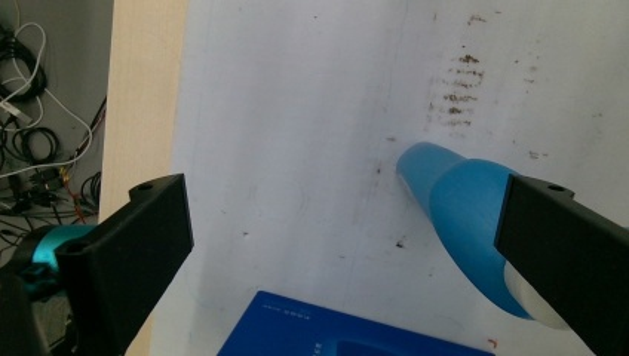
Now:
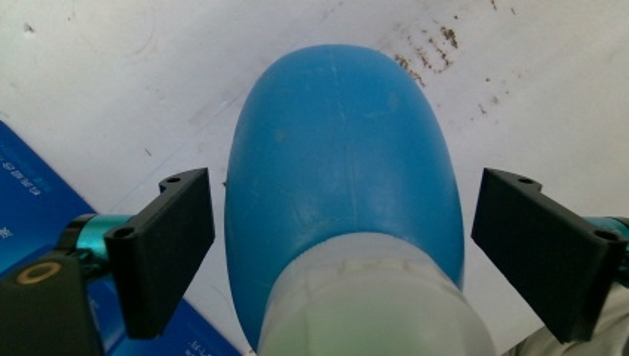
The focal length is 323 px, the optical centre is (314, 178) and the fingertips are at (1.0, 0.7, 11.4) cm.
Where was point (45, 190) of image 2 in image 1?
[309, 314]
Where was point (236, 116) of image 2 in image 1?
[376, 201]
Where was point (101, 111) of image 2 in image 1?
[304, 251]
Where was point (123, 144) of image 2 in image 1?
[326, 261]
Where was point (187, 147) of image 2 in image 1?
[361, 239]
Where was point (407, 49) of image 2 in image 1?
[448, 88]
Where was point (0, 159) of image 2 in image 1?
[280, 310]
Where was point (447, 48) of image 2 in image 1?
[472, 66]
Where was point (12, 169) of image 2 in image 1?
[289, 312]
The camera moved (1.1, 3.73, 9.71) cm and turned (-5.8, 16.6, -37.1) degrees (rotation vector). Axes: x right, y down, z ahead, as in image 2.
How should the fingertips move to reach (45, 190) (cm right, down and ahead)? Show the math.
Same point in image 1: (309, 314)
Lens distortion: small
Corrected for the turn = (309, 314) rotated by (5.8, -16.6, 37.1) degrees = (144, 226)
Disparity in x = 144 - 45 = 99 px
Pixels from centre = 144 - 314 = -170 px
Depth = (focal length * move right - pixels from centre * move ahead) / disparity = (323 * 1.1 - (-170) * 9.71) / 99 = (355.3 - (-1650.7)) / 99 = 2006 / 99 = 20.3 cm
Right of the camera ~ -17.1 cm
Down from the camera ~ 0.8 cm
From the fingertips = (right, down, depth) - fingertips = (-17.1, 0.8, 20.3) - (1.0, 0.7, 11.4) = (-18.1, 0.1, 8.9) cm
Is that point where the fingertips would close? no
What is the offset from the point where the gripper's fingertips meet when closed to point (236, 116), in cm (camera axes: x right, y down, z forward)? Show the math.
Same point in image 1: (376, 201)
Lens distortion: small
Corrected for the turn = (376, 201) rotated by (5.8, -16.6, 37.1) degrees = (272, 173)
Disparity in y = 173 - 116 = 57 px
Pixels from centre = 173 - 178 = -5 px
Depth = (focal length * move down - pixels from centre * move ahead) / disparity = (323 * 3.73 - (-5) * 9.71) / 57 = (1204.79 - (-48.55)) / 57 = 1253.34 / 57 = 22.0 cm
Right of the camera = (x - centre x) * depth / focal length = (236 - 314) * 22.0 / 323 = -5.3 cm
Down from the camera = (y - centre y) * depth / focal length = (116 - 178) * 22.0 / 323 = -4.2 cm
From the fingertips = (right, down, depth) - fingertips = (-5.3, -4.2, 22.0) - (1.0, 0.7, 11.4) = (-6.3, -4.9, 10.6) cm
Is that point where the fingertips would close? no
